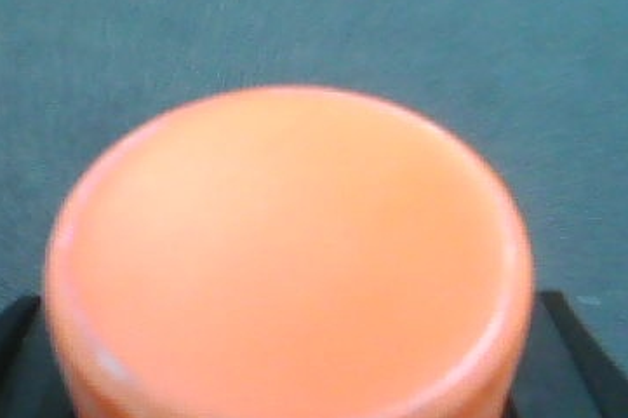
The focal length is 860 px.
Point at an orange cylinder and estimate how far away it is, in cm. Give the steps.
Location: (289, 269)
Edges: (49, 323), (526, 323)
Size in pixels = 526 - 49 = 477 px
Physical size ~ 4.1 cm
Depth = focal length * physical size / size in pixels = 860 * 4.1 / 477 = 7.4 cm
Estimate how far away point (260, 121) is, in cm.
9.4
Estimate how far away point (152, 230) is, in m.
0.082
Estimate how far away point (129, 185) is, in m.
0.087
